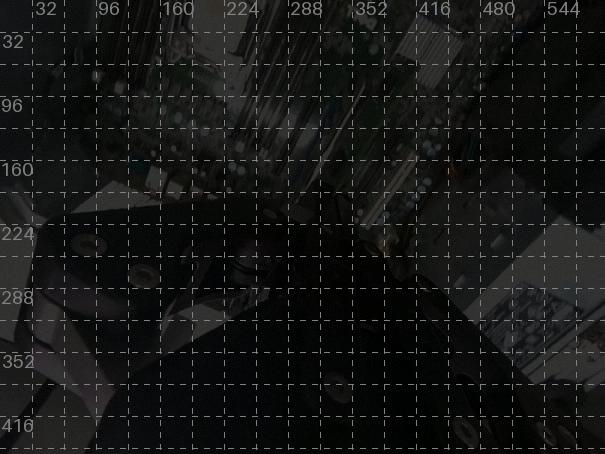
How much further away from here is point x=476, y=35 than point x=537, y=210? 6.9 cm
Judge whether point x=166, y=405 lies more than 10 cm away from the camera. no
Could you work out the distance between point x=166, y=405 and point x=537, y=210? 23.6 cm
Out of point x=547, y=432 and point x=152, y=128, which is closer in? point x=547, y=432
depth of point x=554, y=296 23.2 cm
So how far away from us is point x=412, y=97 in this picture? 31.9 cm
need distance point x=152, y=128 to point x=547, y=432 36.1 cm
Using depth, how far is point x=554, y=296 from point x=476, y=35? 20.5 cm
